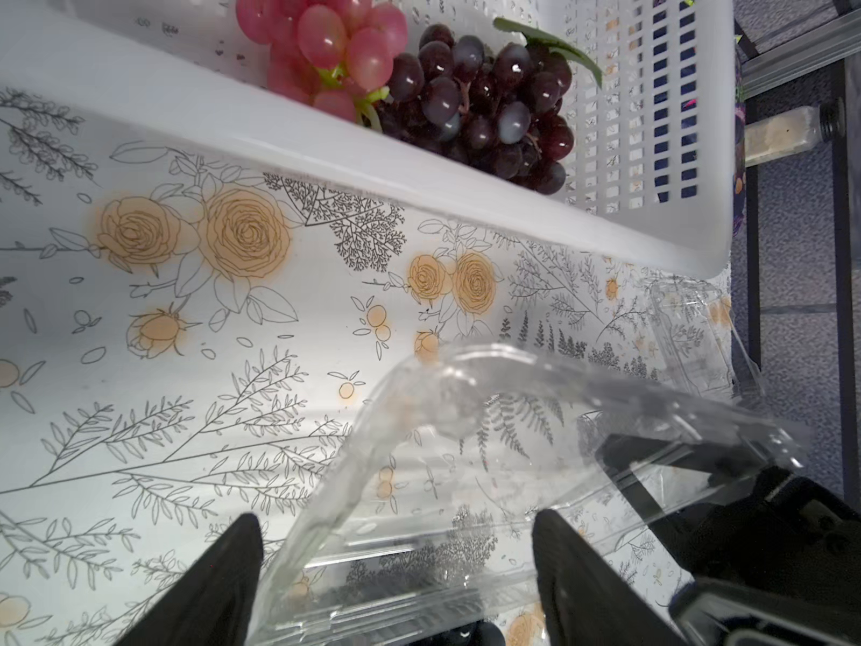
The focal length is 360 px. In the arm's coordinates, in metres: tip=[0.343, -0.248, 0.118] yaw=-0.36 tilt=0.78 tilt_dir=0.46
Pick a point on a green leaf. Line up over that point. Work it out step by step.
Green leaf: pixel (536, 36)
Where the gripper would land: (281, 445)
Gap right in the picture ~ 0.118 m
Gap up in the picture ~ 0.204 m
Picture right, in the arm's axes = (cos(yaw), sin(yaw)) = (cos(-0.36), sin(-0.36)) = (0.936, -0.352)
Picture up, in the arm's axes = (-sin(yaw), cos(yaw)) = (0.352, 0.936)
Move = gap right * picture right + gap up * picture up = 0.118 * (0.936, -0.352) + 0.204 * (0.352, 0.936) = (0.182, 0.149) m
Target = tip + move = (0.343, -0.248) + (0.182, 0.149) = (0.525, -0.099) m
Distance to move = sqrt(0.182**2 + 0.149**2) = 0.235 m
Already lined up (within 0.02 m)? 0.235 >= 0.02, so no
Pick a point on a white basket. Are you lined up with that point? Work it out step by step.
White basket: pixel (640, 207)
Where the gripper would land: (281, 445)
Gap right in the picture ~ 0.213 m
Gap up in the picture ~ 0.129 m
Picture right, in the arm's axes = (cos(yaw), sin(yaw)) = (cos(-0.36), sin(-0.36)) = (0.936, -0.352)
Picture up, in the arm's axes = (-sin(yaw), cos(yaw)) = (0.352, 0.936)
Move = gap right * picture right + gap up * picture up = 0.213 * (0.936, -0.352) + 0.129 * (0.352, 0.936) = (0.245, 0.046) m
Target = tip + move = (0.343, -0.248) + (0.245, 0.046) = (0.588, -0.202) m
Distance to move = sqrt(0.245**2 + 0.046**2) = 0.249 m
Lined up (within 0.02 m)? 0.249 >= 0.02, so no
